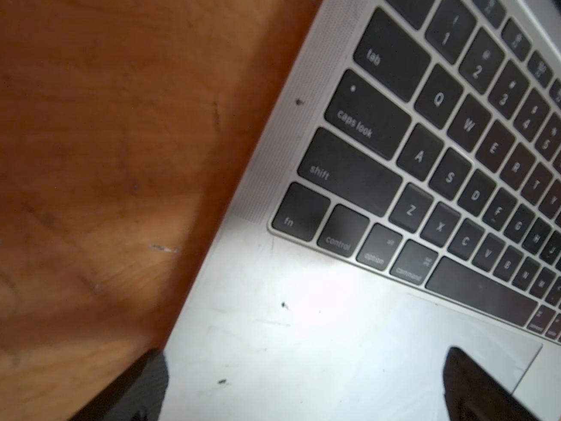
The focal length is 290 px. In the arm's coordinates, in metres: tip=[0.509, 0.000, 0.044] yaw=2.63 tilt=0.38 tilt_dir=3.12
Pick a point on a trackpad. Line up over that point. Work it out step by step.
Trackpad: at (396, 373)
Where the gripper would land: (284, 324)
Offset right in the picture ≈ 0.058 m
Offset up in the picture ≈ -0.043 m
Picture right, in the arm's axes = (cos(yaw), sin(yaw)) = (cos(2.63), sin(2.63)) = (-0.872, 0.490)
Picture up, in the arm's axes = (-sin(yaw), cos(yaw)) = (-0.490, -0.872)
Move = offset right × picture right + offset up × picture up = 0.058 × (-0.872, 0.490) + (-0.043) × (-0.490, -0.872) = (-0.030, 0.066) m
Goal = tip + move = (0.509, 0.000) + (-0.030, 0.066) = (0.479, 0.066) m
Distance to move = √((-0.030)² + 0.066²) = 0.072 m
Lined up to begin with (within 0.02 m)? 0.072 ≥ 0.02, so no
